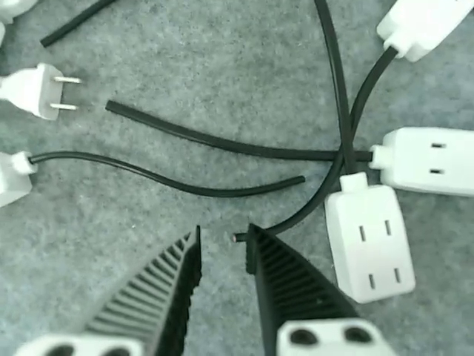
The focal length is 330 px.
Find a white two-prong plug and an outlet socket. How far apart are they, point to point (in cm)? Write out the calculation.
White two-prong plug: at (32, 91), depth ≈ 15.3 cm
Outlet socket: at (369, 238), depth ≈ 14.8 cm
Offset across the image ≈ 16.5 cm
Depth offset = 15.3 - 14.8 = 0.5 cm
Total distance = √(offset across the image² + depth offset²) = √(16.5² + 0.5²) = 16.5 cm
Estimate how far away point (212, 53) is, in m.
0.173
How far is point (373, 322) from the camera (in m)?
0.167
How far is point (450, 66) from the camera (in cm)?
17.9
